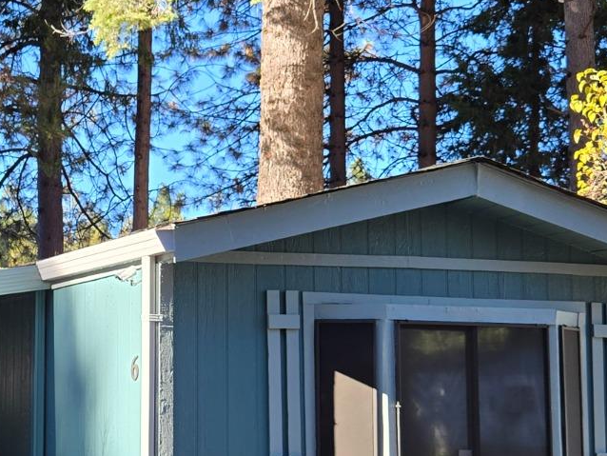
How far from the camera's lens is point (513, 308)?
809cm

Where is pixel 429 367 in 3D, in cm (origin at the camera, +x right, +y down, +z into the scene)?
(74, 83, 771)

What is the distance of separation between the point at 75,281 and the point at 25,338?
109 centimetres

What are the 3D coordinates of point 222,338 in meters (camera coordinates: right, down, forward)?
(-0.48, 0.65, 7.54)

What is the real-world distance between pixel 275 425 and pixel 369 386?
0.60 m

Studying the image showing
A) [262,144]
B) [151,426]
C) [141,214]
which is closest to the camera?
[151,426]

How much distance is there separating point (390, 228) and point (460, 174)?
54cm

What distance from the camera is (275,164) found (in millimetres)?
12241

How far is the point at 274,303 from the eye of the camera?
7.67m

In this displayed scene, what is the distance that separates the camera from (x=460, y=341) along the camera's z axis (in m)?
7.84

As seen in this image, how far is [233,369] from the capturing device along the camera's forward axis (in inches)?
297

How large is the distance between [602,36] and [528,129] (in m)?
2.05

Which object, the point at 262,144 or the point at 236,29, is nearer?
the point at 262,144

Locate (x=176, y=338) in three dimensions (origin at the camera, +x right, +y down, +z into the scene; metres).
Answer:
(-0.73, 0.64, 7.40)

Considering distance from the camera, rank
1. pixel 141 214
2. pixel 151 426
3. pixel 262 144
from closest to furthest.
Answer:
pixel 151 426 → pixel 262 144 → pixel 141 214

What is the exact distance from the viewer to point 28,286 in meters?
8.77

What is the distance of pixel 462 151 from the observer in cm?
2156

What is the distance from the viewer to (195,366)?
7.44 meters

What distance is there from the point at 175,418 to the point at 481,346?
75.9 inches

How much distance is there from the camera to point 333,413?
7.61 metres

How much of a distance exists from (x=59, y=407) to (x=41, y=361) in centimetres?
42

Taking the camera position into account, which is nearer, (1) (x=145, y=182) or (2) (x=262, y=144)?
(2) (x=262, y=144)
